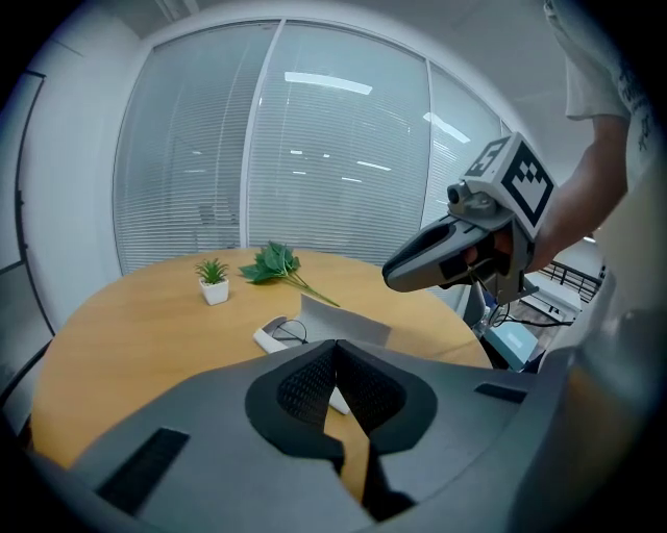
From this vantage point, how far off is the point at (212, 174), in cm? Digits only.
66.1
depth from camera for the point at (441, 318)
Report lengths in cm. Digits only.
33.8
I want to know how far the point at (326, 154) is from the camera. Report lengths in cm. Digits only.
79.7
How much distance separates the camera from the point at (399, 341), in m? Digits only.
0.254
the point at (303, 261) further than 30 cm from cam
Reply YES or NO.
YES.
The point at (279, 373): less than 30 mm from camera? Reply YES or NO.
NO.
